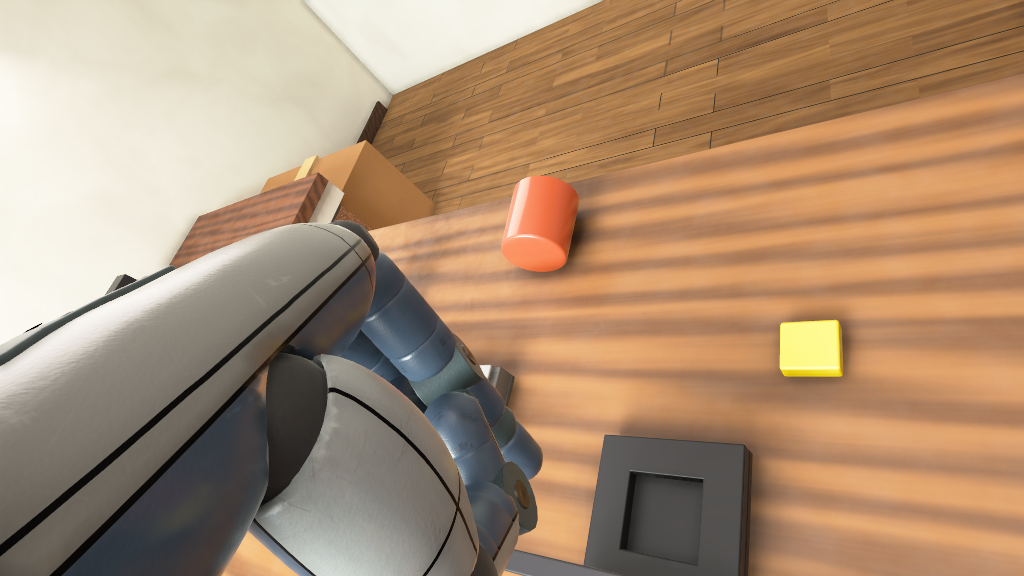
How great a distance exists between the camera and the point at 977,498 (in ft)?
1.33

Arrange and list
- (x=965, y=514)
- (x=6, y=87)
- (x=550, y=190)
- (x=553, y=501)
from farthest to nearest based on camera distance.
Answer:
1. (x=6, y=87)
2. (x=550, y=190)
3. (x=553, y=501)
4. (x=965, y=514)

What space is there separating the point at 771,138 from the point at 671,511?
46.1 cm

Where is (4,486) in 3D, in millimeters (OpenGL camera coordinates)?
(-44, -17, -48)

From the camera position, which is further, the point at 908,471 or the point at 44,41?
the point at 44,41

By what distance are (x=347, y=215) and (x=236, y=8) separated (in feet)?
4.93

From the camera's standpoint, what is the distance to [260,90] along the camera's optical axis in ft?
9.22

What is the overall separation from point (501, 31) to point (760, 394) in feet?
9.30

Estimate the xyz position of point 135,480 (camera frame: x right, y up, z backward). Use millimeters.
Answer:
(-37, -19, -54)

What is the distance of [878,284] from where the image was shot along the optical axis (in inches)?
20.59

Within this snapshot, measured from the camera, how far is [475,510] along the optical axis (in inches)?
4.52

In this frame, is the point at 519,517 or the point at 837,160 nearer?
the point at 519,517

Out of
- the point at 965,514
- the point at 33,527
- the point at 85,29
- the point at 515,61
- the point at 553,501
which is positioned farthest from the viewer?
the point at 515,61

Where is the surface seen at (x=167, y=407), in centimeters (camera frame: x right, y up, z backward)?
(-3.8, -1.3, -6.1)

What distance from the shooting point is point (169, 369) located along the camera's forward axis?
0.210ft

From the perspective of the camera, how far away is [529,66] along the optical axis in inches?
107.55

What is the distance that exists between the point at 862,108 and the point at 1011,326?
1346 mm

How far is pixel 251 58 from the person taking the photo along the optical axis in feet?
9.14

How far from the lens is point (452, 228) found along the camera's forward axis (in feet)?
3.20

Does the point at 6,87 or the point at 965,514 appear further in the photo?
the point at 6,87

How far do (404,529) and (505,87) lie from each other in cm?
287.4

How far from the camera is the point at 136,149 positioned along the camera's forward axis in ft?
7.65

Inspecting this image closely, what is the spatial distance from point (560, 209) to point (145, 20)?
2.59 meters
